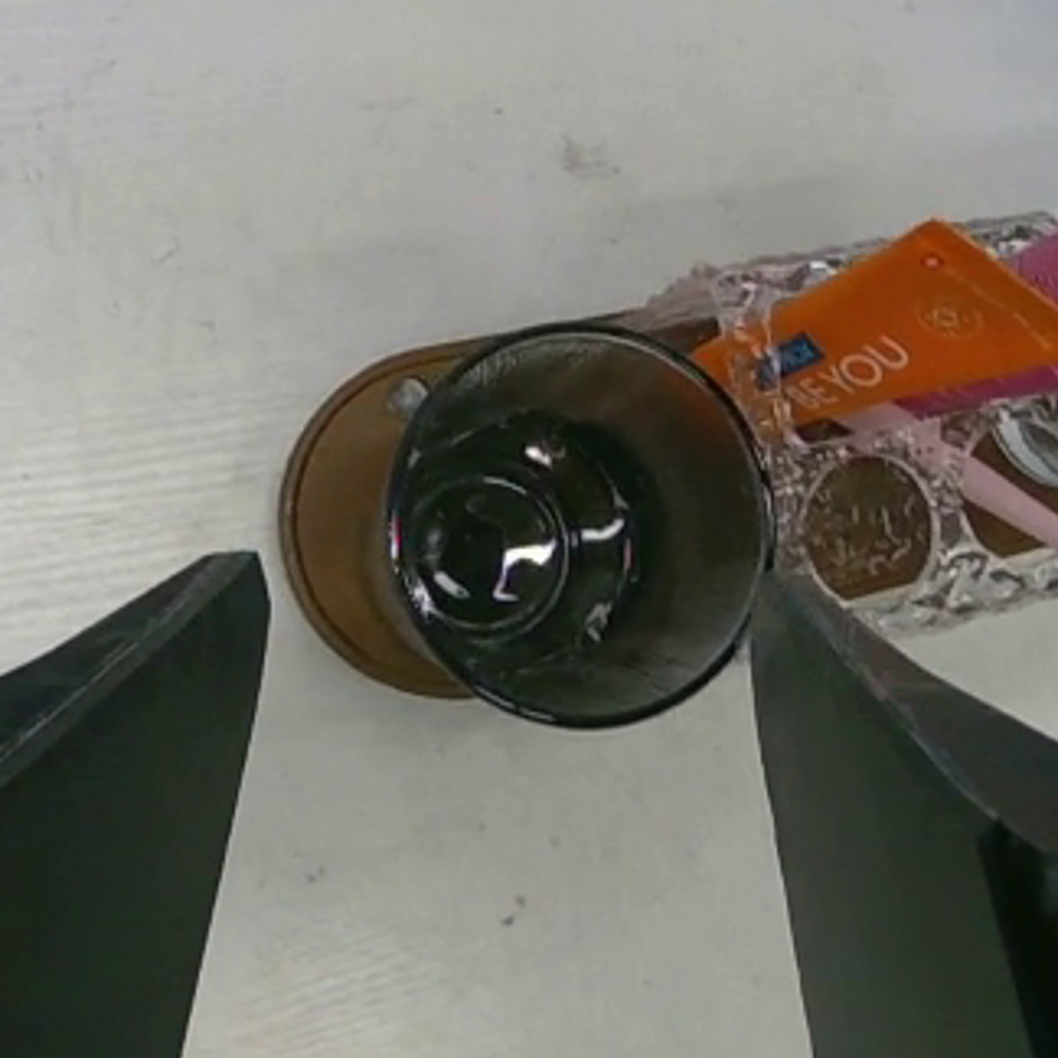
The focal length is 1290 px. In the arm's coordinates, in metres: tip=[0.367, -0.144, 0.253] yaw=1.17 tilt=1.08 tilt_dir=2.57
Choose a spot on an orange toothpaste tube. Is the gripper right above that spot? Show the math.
Orange toothpaste tube: pixel (919, 318)
Where the gripper would land: (303, 629)
Gap right in the image ≈ 0.111 m
Gap up in the image ≈ 0.064 m
Image right, in the arm's axes = (cos(yaw), sin(yaw)) = (cos(1.17), sin(1.17)) = (0.390, 0.921)
Image up, in the arm's axes = (-sin(yaw), cos(yaw)) = (-0.921, 0.390)
Move = gap right × image right + gap up × image up = 0.111 × (0.390, 0.921) + 0.064 × (-0.921, 0.390) = (-0.016, 0.127) m
New position = tip + move = (0.367, -0.144) + (-0.016, 0.127) = (0.351, -0.017) m
Distance to move = √((-0.016)² + 0.127²) = 0.128 m
Lined up (within 0.02 m)? 0.128 ≥ 0.02, so no
